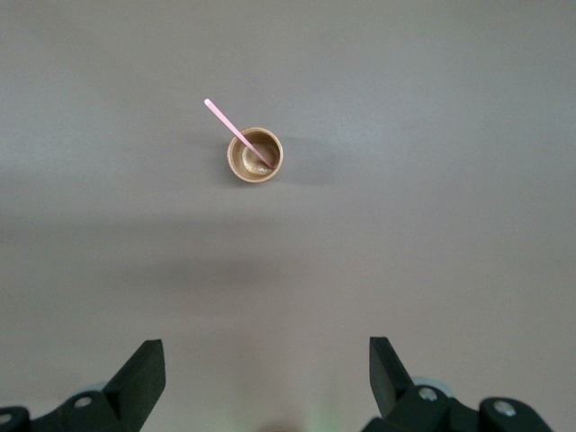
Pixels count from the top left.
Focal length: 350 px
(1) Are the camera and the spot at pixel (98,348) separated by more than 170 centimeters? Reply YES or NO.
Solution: NO
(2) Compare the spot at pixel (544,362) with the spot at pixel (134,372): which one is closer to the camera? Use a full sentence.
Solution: In the depth comparison of the spot at pixel (544,362) and the spot at pixel (134,372), the closer one is the spot at pixel (134,372).
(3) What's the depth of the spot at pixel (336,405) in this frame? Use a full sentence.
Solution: In camera coordinates, the spot at pixel (336,405) has a depth of 70.7 centimeters.
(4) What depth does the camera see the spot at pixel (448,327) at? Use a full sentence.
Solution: From the viewpoint of this photo, the spot at pixel (448,327) is 67.7 centimeters away.
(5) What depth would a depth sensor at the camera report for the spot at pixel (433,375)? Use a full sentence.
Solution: The spot at pixel (433,375) has a depth from the camera of 69.3 centimeters.
